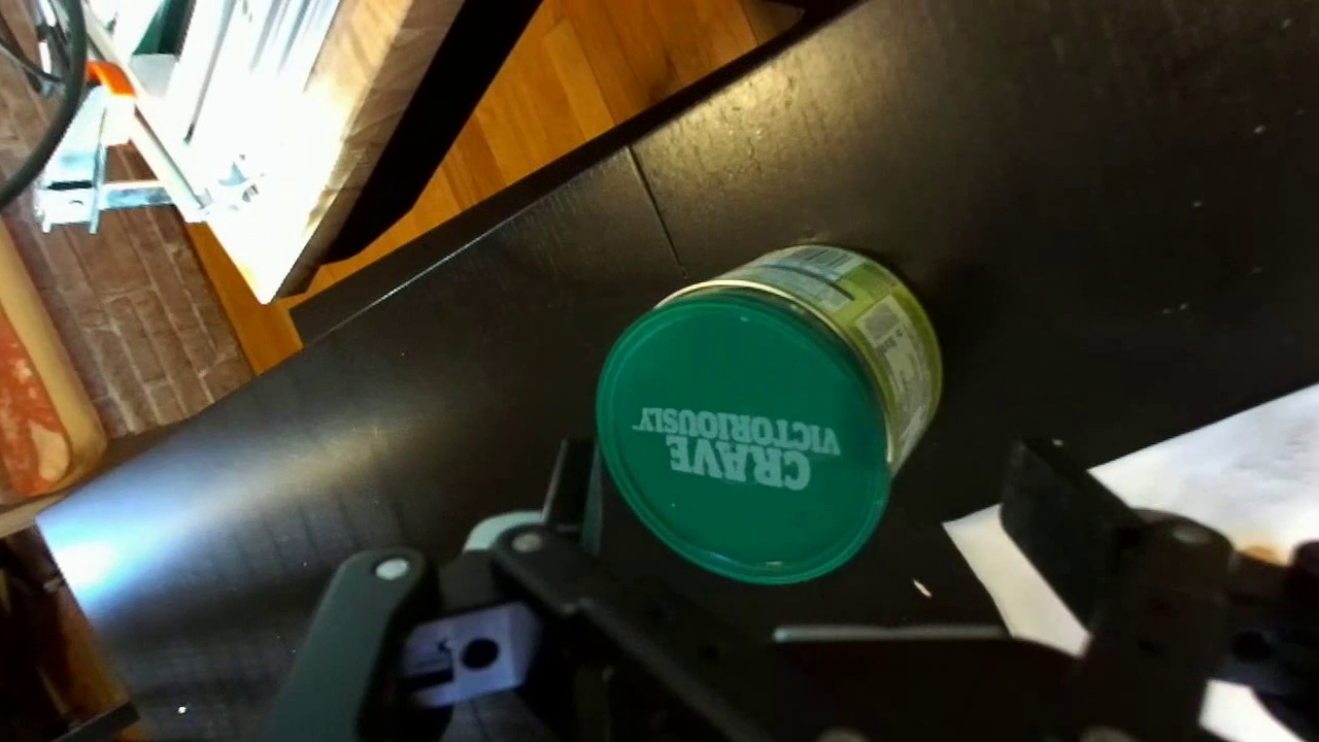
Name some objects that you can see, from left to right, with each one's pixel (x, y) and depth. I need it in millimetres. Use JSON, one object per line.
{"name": "can with green lid", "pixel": [759, 419], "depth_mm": 207}
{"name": "white paper sheet", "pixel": [1251, 476], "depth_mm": 213}

